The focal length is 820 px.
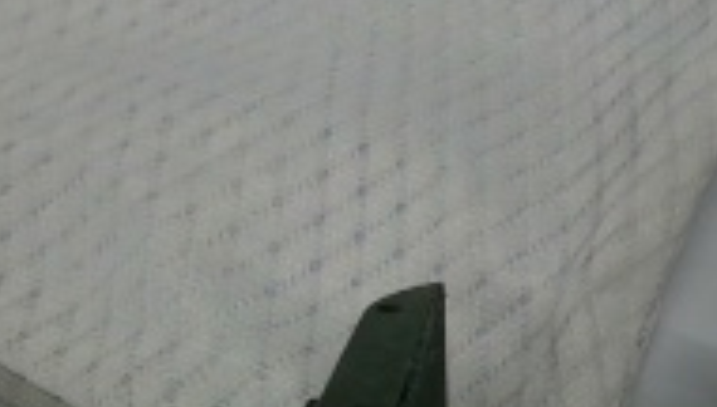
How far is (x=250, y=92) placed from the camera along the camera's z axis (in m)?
0.146

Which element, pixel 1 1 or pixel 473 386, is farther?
pixel 1 1

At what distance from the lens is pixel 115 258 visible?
0.134 m

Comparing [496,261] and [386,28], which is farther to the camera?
[386,28]

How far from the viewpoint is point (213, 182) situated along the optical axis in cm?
13.8

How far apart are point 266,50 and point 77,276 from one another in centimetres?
4.9

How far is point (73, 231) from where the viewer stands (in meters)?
0.138

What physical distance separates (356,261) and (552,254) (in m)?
0.029

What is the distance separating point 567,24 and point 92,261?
0.282 feet

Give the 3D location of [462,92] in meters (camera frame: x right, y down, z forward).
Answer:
(0.018, -0.018, 0.138)

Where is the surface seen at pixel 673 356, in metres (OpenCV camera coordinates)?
(0.044, 0.021, 0.108)

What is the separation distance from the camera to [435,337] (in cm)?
8.6

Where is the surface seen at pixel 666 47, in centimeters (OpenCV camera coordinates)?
(5.2, -2.7, 13.5)

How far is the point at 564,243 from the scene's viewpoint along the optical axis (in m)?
0.120

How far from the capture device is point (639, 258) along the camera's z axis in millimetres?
117

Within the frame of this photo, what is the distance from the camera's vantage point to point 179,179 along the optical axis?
139 millimetres

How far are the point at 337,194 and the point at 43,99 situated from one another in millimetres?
57

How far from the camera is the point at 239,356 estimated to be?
0.398 ft

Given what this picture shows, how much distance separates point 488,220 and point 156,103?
0.061m

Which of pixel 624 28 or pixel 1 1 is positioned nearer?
pixel 624 28

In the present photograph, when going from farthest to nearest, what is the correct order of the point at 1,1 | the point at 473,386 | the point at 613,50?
the point at 1,1 > the point at 613,50 > the point at 473,386

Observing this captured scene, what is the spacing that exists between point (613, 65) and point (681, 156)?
0.021 meters

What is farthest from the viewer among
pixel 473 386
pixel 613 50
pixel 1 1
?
pixel 1 1
